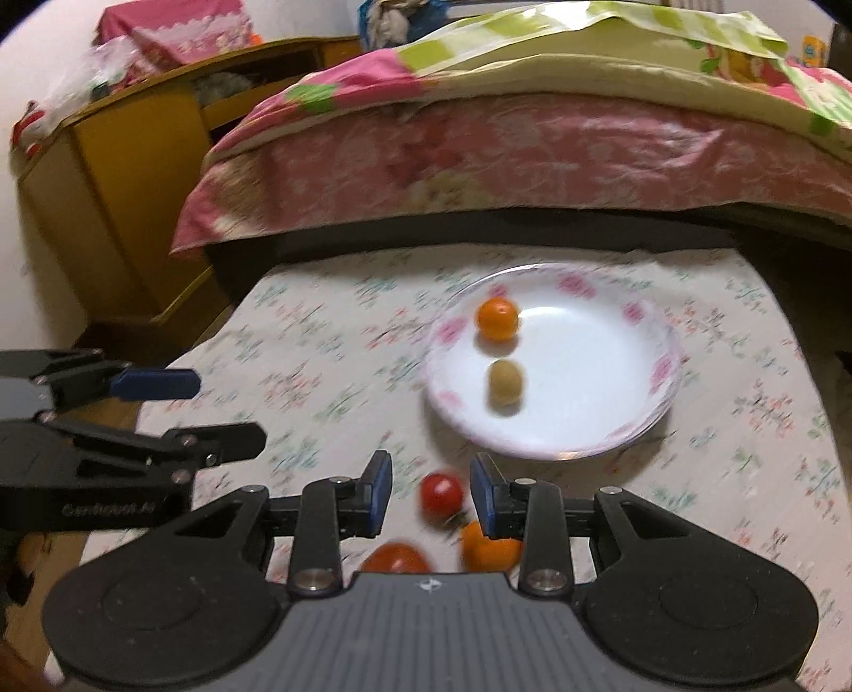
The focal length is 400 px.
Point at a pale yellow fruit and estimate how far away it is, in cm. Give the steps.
Pixel: (505, 382)
Edges: (505, 359), (505, 408)
Span in pixels = 408 - 359 = 49 px
Physical span ≈ 3.2 cm
Depth = focal length * physical span / span in pixels = 400 * 3.2 / 49 = 26.1 cm
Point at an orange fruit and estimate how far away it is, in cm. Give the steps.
Pixel: (497, 319)
Edges: (497, 296), (497, 343)
Span in pixels = 343 - 296 = 47 px
Physical span ≈ 3.5 cm
Depth = focal length * physical span / span in pixels = 400 * 3.5 / 47 = 29.8 cm
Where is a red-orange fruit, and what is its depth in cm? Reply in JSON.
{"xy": [396, 559], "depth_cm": 17.5}
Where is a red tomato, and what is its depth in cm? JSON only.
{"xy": [441, 492], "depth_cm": 21.1}
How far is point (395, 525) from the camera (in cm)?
22.6
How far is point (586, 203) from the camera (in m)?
0.333
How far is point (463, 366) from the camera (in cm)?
28.7
